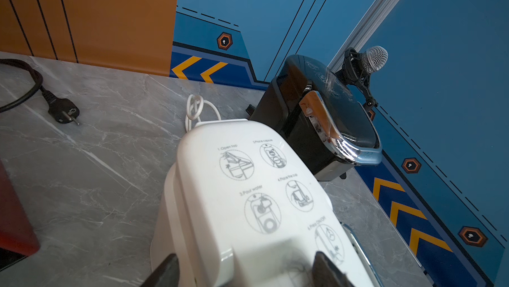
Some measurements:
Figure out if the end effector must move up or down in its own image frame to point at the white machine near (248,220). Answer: up
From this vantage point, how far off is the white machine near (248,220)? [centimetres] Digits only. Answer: 10.4
